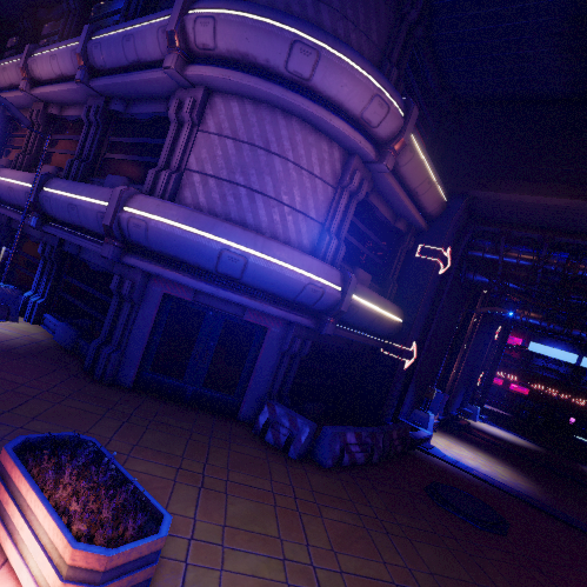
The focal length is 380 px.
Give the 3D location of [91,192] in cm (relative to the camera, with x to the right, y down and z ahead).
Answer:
(-527, -258, 1023)

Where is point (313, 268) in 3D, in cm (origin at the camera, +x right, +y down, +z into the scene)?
(49, -55, 910)

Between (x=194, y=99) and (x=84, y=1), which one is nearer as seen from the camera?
(x=194, y=99)

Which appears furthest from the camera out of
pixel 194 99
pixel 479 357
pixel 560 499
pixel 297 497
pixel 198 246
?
pixel 479 357

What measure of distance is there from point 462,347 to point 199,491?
19758 millimetres

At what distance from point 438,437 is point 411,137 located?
41.7ft

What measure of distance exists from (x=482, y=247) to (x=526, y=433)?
21537 millimetres

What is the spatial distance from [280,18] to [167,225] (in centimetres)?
500

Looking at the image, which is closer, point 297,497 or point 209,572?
point 209,572

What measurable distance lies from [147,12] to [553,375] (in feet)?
154

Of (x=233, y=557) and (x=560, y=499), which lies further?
(x=560, y=499)

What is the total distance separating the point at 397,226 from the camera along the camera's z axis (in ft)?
44.9

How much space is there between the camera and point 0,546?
3789mm

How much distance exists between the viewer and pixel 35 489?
3606mm

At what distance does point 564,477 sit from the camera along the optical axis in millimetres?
17199

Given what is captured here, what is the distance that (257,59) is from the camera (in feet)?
28.9

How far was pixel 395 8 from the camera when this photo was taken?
1037 cm

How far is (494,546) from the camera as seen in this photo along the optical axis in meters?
7.49

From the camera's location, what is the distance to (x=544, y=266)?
49.4 ft

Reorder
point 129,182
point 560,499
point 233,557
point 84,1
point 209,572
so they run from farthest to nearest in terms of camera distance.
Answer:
point 84,1 → point 560,499 → point 129,182 → point 233,557 → point 209,572

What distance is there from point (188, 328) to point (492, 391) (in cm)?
5795

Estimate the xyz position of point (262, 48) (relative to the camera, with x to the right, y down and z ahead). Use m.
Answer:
(-0.64, -5.21, 8.63)

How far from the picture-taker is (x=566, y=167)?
11.9m
